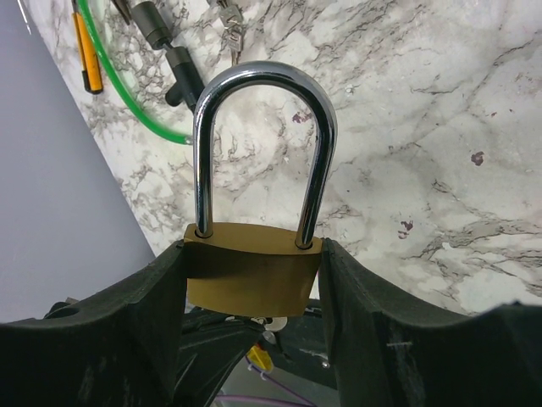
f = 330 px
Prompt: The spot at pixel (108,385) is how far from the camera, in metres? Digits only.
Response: 0.067

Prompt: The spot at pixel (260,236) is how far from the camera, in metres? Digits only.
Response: 0.142

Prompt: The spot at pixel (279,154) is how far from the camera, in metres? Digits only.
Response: 0.341

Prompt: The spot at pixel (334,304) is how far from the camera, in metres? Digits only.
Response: 0.115

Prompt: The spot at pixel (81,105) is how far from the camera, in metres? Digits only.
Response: 0.633

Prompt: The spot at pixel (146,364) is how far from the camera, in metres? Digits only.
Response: 0.084

